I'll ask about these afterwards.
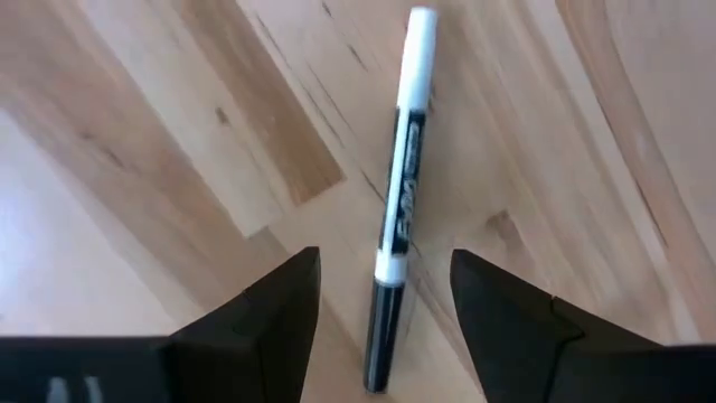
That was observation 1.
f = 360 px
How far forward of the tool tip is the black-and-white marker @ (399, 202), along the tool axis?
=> 1.9 cm.
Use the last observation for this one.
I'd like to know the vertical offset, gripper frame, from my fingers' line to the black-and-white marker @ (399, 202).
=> 1.4 cm up.
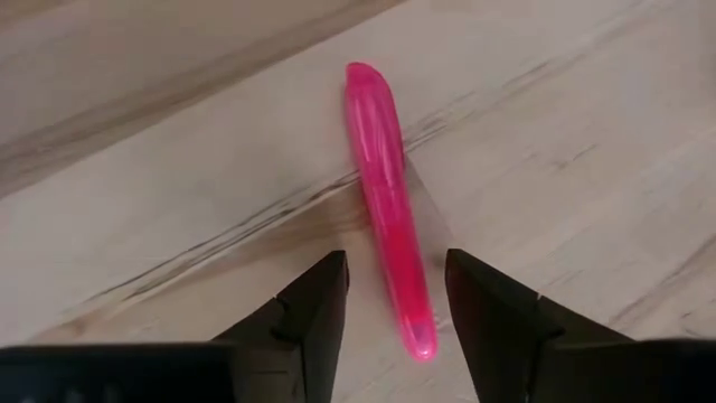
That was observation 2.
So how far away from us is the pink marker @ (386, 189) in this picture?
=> 10.1 cm.
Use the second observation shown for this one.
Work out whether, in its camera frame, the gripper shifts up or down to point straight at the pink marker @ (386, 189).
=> Up.
